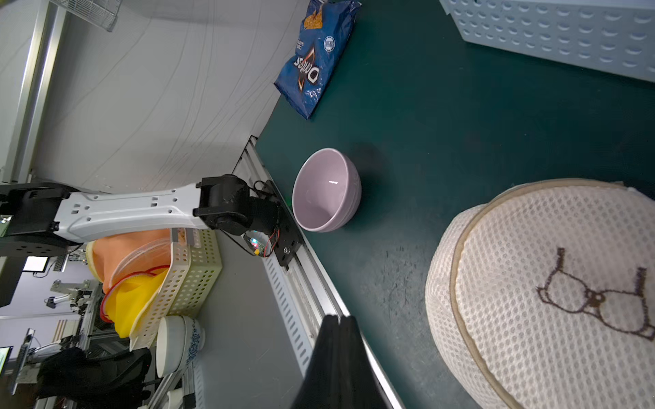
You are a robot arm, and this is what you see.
Depth check: is the surface at column 379, row 330 in front of the surface at column 602, row 383 from the camera's point of view?
[A] No
[B] Yes
A
What distance is the surface at column 259, row 139 from the camera at?
[A] 66.0 cm
[B] 30.8 cm
A
So how far away from us is the surface at column 238, row 282 in this picture?
[A] 117.1 cm
[B] 55.5 cm
[C] 247.2 cm
B
Please tell me the depth of the surface at column 294, row 234 as seen from the camera.
[A] 67.7 cm
[B] 43.6 cm
[C] 105.0 cm
B
Range to the surface at column 392, row 326?
[A] 28.2 cm
[B] 44.6 cm
A
